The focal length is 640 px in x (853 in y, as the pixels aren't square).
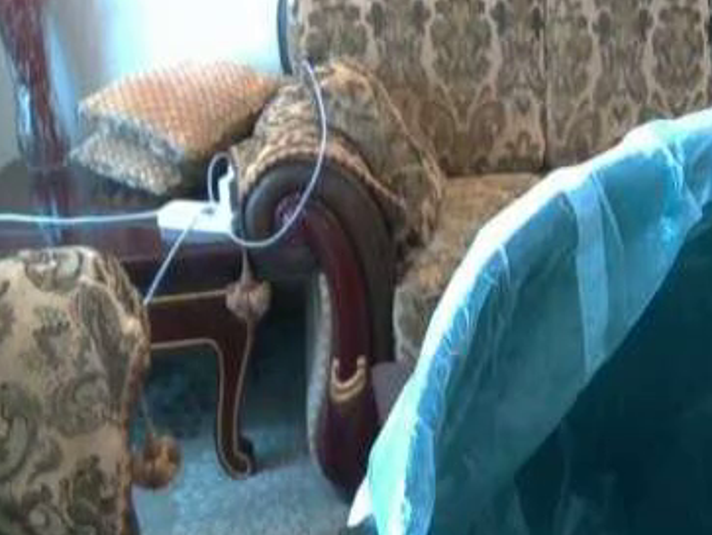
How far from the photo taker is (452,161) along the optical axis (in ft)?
6.050

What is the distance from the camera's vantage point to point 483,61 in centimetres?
183.1

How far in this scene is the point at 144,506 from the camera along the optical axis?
150.8cm

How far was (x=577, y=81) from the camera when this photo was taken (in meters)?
1.865

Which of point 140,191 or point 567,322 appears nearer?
point 567,322

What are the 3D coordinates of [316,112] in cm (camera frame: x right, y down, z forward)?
(-9.0, -25.9, 144.1)

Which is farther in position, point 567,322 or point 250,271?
point 250,271

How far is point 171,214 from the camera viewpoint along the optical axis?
1.493m

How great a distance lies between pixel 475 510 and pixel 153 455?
987 mm

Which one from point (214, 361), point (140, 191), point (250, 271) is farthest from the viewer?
point (140, 191)

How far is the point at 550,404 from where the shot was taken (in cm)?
19.7

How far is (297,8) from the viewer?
1.798m

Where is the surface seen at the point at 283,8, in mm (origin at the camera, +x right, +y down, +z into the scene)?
(-216, -567, 1902)

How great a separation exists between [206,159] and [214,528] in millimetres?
675

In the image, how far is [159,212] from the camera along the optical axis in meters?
1.509

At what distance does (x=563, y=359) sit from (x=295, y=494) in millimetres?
1384

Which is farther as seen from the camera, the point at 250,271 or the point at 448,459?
the point at 250,271

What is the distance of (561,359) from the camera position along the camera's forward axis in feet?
0.637

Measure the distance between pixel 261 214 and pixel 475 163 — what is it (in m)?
0.771

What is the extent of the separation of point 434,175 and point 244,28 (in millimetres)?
846

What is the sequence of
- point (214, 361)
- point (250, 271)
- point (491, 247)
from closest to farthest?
point (491, 247)
point (250, 271)
point (214, 361)

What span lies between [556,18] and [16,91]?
1.574 m

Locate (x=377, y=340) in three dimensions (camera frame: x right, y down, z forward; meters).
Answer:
(0.045, 0.120, 1.399)
